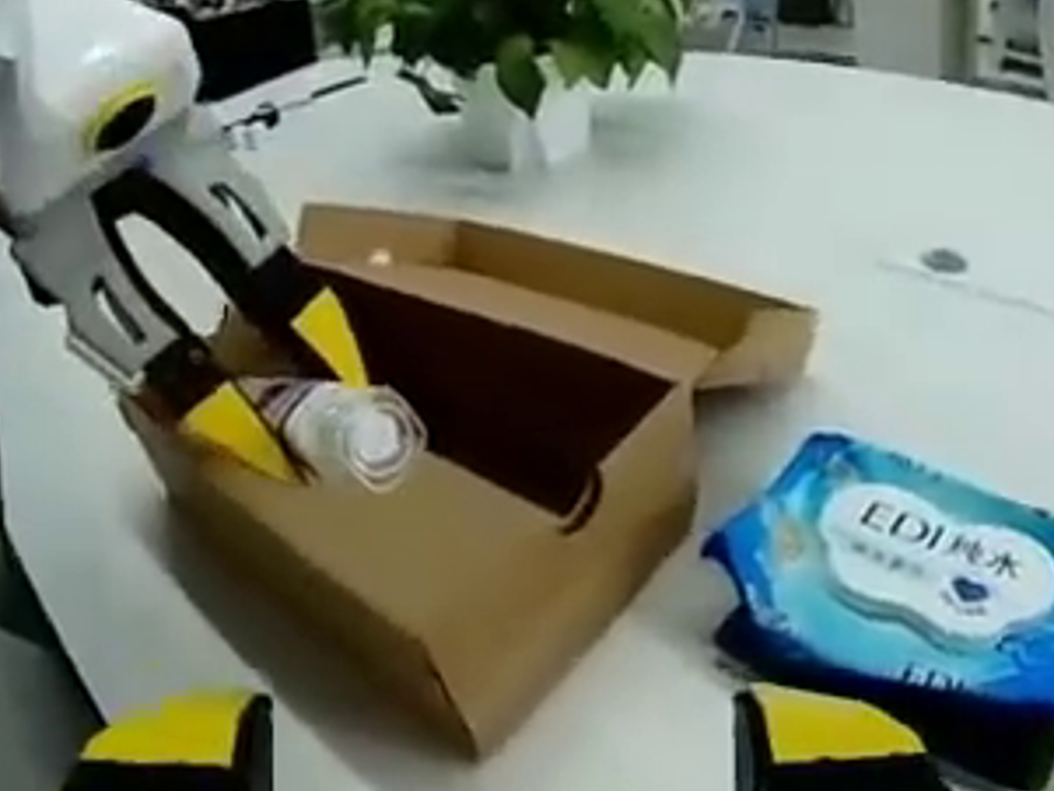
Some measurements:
If the robot picked up the potted plant near (x=516, y=12), would it need to carry it left or right to reach the bottle near (x=344, y=432)? -> Left.
Is the gripper opening of 1 cm wide enough to fit around the bottle near (x=344, y=432)? -> No.
Seen from the wrist camera, is moving the box near (x=548, y=362) toward the blue packet near (x=884, y=572) a move to the right or to the left? -> Right.
In the image, to move the bottle near (x=344, y=432) to the blue packet near (x=884, y=572), is the direction down or up? -> Down.
To drag the potted plant near (x=516, y=12) across to the bottle near (x=344, y=432), does it go up or down in the image? -> Down.
To get to the box near (x=548, y=362), does the blue packet near (x=884, y=572) need to travel up or down in the frame? -> Up.
Which is it for the box near (x=548, y=362) to reach the bottle near (x=344, y=432): farther from the camera, or closer to it? -> Closer.
does moving the potted plant near (x=516, y=12) to the blue packet near (x=884, y=572) mean bringing it closer to the camera or farther from the camera? -> Closer.
